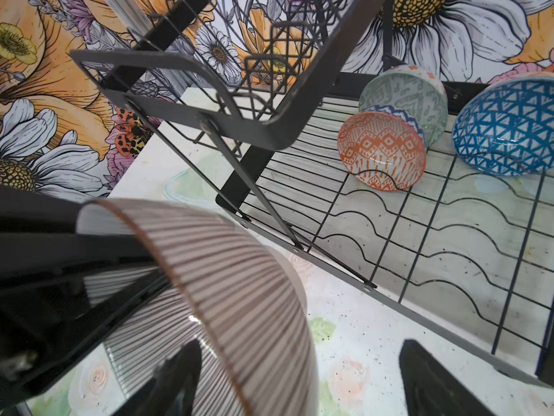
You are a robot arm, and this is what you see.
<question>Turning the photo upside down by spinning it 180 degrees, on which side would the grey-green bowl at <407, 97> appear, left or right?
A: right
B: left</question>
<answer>B</answer>
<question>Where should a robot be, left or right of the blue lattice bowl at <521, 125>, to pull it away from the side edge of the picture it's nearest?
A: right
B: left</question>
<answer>B</answer>
